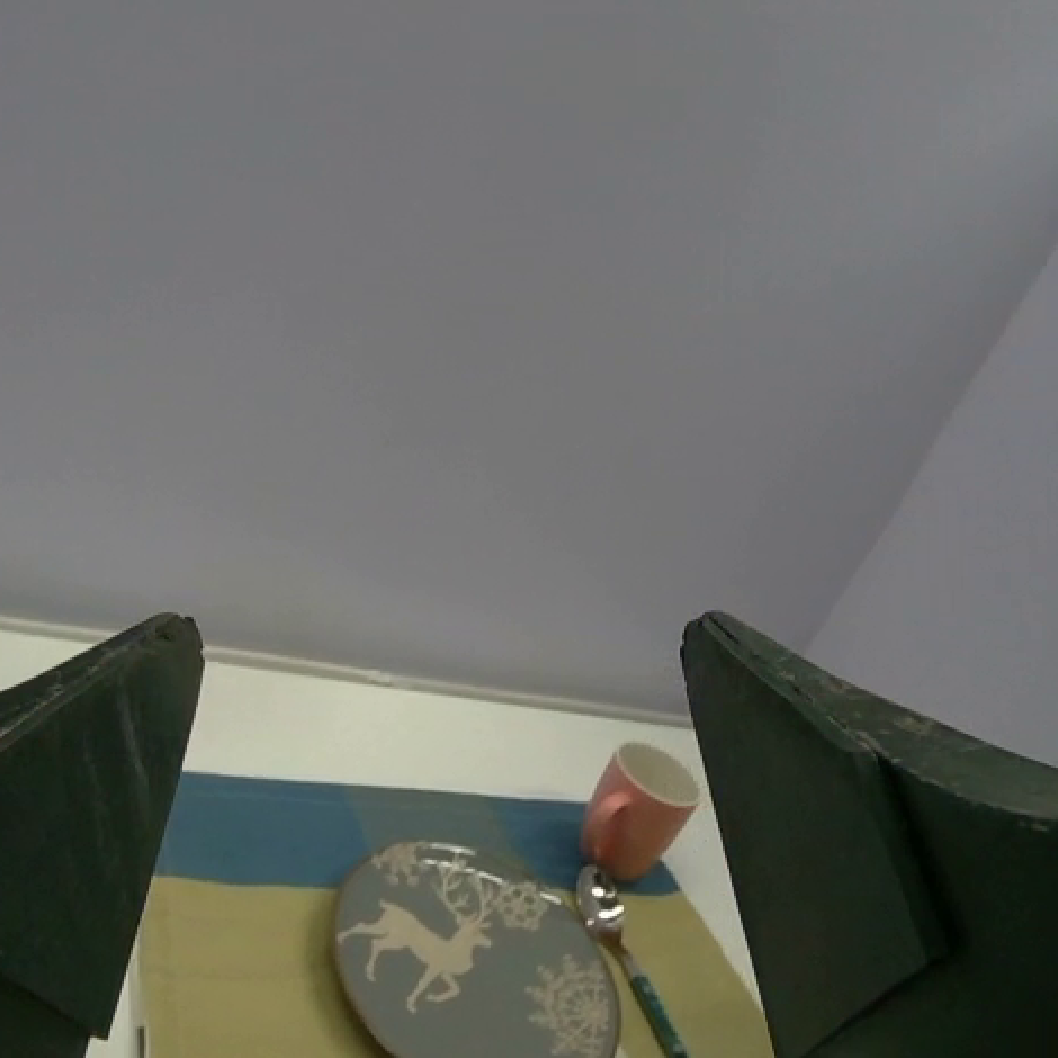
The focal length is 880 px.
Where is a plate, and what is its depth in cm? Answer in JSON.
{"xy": [462, 957], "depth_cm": 61.1}
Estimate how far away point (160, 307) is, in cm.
69.2
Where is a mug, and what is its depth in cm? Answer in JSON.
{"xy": [647, 793], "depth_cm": 71.3}
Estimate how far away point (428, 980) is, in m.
0.582
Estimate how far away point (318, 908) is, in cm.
60.7
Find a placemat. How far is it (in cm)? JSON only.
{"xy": [237, 973], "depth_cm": 53.4}
